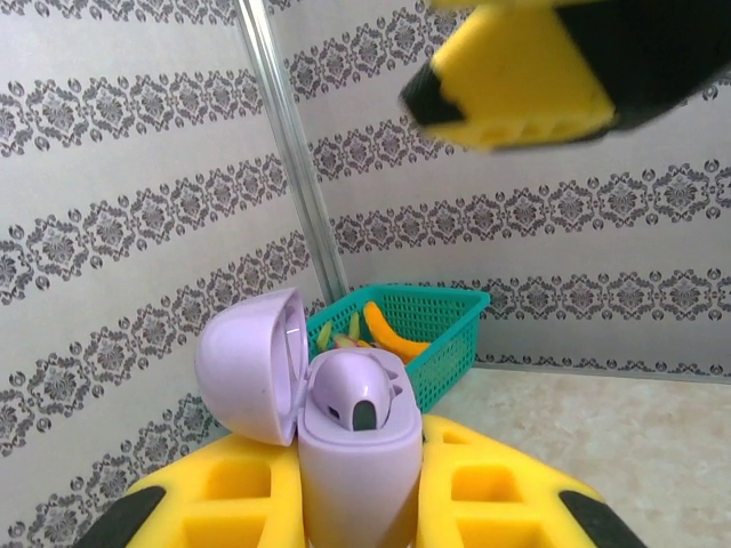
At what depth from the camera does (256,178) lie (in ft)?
2.357

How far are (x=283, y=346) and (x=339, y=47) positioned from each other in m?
0.687

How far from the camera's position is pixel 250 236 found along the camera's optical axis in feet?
2.307

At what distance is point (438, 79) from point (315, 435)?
0.112 metres

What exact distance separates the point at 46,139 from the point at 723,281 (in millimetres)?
789

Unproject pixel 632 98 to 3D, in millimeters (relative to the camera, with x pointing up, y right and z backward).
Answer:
(52, 80, -129)

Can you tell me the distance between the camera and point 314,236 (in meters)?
0.806

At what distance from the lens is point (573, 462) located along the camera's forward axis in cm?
45.5

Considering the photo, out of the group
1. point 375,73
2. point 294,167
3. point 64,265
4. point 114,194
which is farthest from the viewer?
point 294,167

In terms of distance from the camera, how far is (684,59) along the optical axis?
0.402 ft

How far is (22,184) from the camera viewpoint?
0.455m

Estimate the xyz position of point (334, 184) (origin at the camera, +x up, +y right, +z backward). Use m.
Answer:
(0.159, -0.041, -0.769)

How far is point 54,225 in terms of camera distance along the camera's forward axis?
0.478 meters

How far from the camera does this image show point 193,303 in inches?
24.13

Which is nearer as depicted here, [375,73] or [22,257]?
[22,257]

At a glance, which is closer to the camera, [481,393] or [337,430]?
[337,430]

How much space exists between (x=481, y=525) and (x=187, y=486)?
4.1 cm
